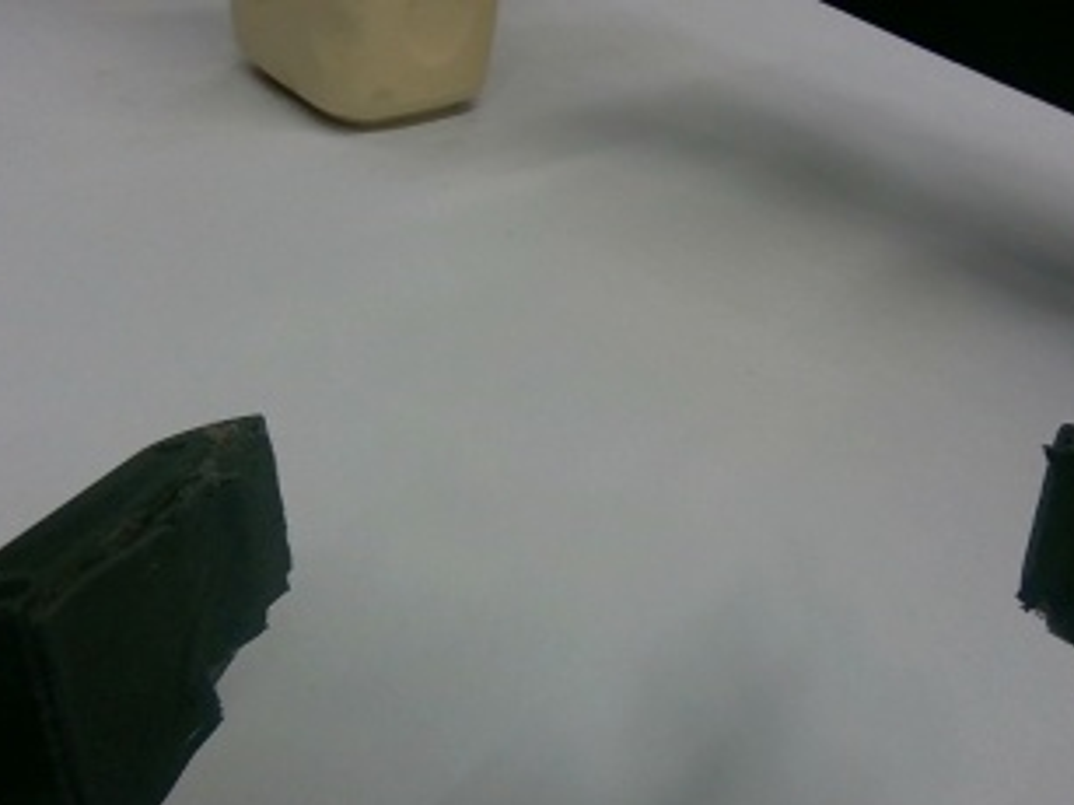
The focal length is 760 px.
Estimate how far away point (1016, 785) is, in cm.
15.4
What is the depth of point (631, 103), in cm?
36.6
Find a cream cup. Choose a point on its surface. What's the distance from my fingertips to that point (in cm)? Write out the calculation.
Where the fingertips would meet: pixel (649, 464), depth ≈ 11.2 cm
Cream cup: pixel (362, 54), depth ≈ 26.4 cm
Ahead = object depth − fingertip depth = 26.4 − 11.2 = 15.2 cm
Right of the fingertips ≈ -8.6 cm
Down from the fingertips ≈ -13.4 cm
Total distance = √(ahead² + right² + down²) = √(15.2² + (-8.6)² + (-13.4)²) = 22.0 cm
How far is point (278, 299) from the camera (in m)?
0.209
